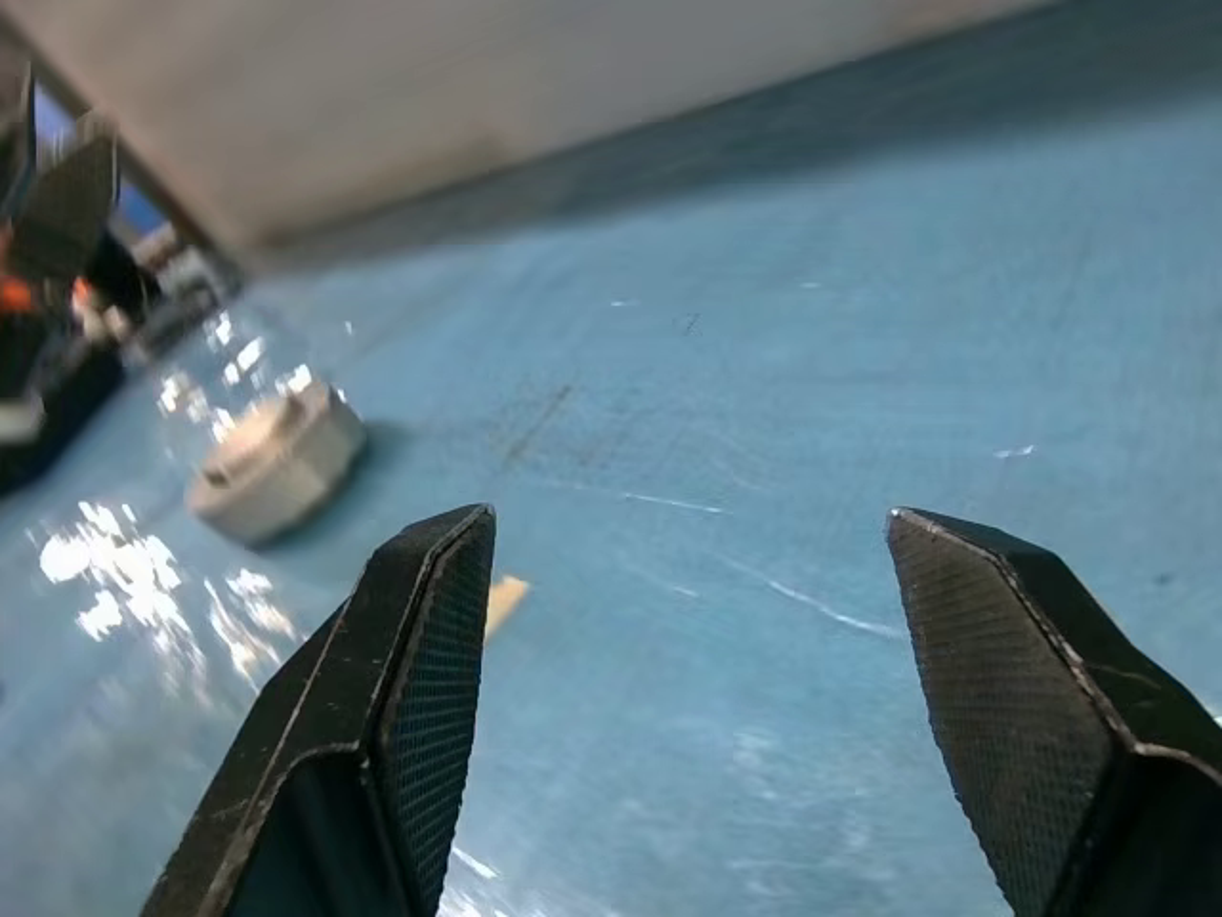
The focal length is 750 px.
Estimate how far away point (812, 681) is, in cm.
18.8
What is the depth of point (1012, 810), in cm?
7.3
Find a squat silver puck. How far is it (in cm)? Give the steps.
Position in the image: (281, 463)
Opposite edges: (214, 528), (342, 400)
Apparent size = sqrt((342 - 214)^2 + (528 - 400)^2) = 181 px
Real size: about 9.1 cm
Depth = focal length * real size / apparent size = 750 * 9.1 / 181 = 37.7 cm
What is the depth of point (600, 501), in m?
0.281
